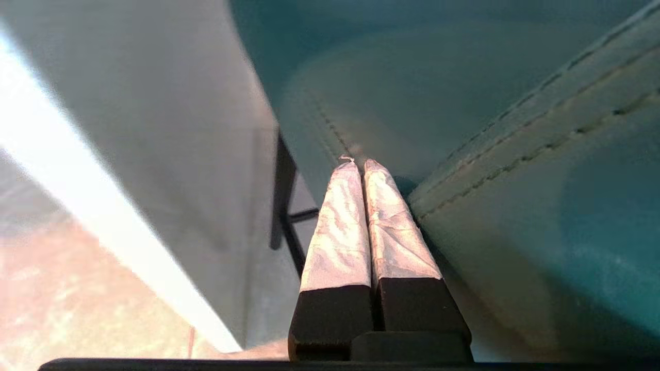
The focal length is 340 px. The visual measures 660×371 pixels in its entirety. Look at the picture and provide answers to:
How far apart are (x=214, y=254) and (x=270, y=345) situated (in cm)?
26.0

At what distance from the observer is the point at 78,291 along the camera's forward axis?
66.0 cm

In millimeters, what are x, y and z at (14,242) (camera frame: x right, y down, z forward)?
(-672, 112, 701)

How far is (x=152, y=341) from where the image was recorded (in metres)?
0.625

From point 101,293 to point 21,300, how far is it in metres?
0.141

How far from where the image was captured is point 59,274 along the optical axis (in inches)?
26.60

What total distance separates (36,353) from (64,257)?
185mm

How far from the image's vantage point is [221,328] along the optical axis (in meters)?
0.540

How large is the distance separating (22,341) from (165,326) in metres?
0.244

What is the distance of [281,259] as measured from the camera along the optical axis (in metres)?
0.752

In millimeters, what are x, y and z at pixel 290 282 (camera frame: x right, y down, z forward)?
(-90, 200, 728)

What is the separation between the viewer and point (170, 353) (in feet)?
2.022

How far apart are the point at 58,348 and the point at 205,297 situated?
0.400 meters

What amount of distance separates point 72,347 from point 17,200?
39.3cm

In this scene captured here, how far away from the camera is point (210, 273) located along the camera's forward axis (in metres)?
0.477

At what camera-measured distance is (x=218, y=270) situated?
527 mm

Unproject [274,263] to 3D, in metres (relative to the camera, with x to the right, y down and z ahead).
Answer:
(-0.126, 0.163, 0.740)

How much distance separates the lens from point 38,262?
0.684m
